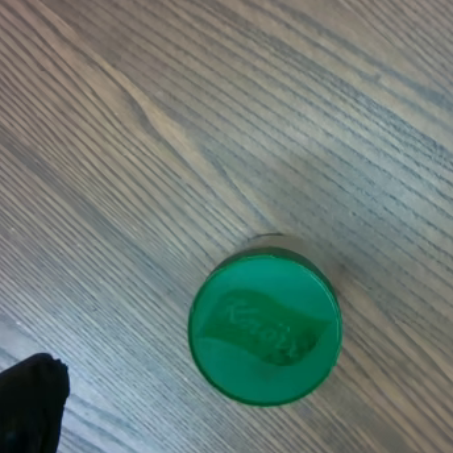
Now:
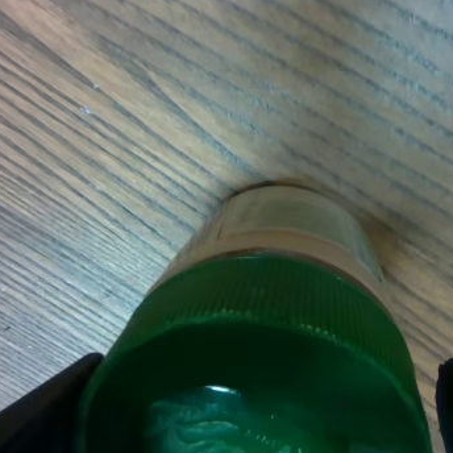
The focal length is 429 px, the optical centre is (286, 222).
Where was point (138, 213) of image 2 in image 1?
[200, 243]
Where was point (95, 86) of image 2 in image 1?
[192, 169]
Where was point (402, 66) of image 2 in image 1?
[356, 181]
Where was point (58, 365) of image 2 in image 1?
[121, 339]
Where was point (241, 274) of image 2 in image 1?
[276, 250]
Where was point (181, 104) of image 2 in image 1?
[237, 185]
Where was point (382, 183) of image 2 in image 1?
[342, 241]
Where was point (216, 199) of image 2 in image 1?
[248, 240]
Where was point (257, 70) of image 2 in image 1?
[281, 173]
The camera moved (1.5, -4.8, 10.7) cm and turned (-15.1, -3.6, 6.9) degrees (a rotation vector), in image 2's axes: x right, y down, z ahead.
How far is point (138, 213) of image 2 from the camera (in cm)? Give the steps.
In image 1: (200, 243)
Lens distortion: small
Corrected for the turn = (200, 243) rotated by (15.1, 3.6, -6.9) degrees = (223, 138)
Parallax in x = 223 - 138 = 85 px
Pixels from centre = 223 - 286 = -63 px
Depth = (focal length * move right - pixels from centre * move ahead) / parallax = (429 * 1.5 - (-63) * 10.7) / 85 = (643.5 - (-674.1)) / 85 = 1317.6 / 85 = 15.5 cm
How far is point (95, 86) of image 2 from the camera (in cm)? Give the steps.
In image 1: (192, 169)
Lens distortion: small
Corrected for the turn = (192, 169) rotated by (15.1, 3.6, -6.9) degrees = (202, 60)
Parallax in x = 202 - 95 = 107 px
Pixels from centre = 202 - 286 = -84 px
Depth = (focal length * move right - pixels from centre * move ahead) / parallax = (429 * 1.5 - (-84) * 10.7) / 107 = (643.5 - (-898.8)) / 107 = 1542.3 / 107 = 14.4 cm
